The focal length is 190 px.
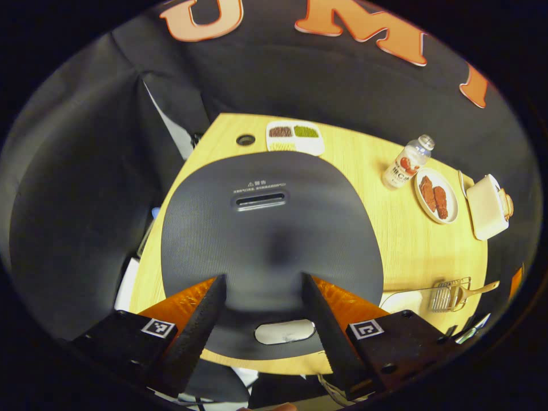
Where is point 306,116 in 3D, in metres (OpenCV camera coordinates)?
(0.115, -0.346, 0.551)

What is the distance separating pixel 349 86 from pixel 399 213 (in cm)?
41.4

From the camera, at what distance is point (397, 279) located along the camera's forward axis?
0.981 ft

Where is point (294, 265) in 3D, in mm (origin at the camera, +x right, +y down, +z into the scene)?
(20, 63, 162)

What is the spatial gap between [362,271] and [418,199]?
0.395 m

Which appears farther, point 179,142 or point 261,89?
point 179,142

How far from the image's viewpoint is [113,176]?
0.544m

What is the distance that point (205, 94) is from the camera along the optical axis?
0.608m

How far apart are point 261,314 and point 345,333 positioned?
0.093 meters

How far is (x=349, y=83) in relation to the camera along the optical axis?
14.77 inches

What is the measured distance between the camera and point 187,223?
0.590 feet

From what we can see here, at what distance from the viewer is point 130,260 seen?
0.751 metres

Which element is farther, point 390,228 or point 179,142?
point 179,142

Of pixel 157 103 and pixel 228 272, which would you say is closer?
pixel 228 272

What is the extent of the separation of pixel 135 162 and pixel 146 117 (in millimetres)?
257

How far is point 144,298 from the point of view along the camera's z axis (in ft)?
0.938

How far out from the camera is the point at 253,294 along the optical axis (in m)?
0.147
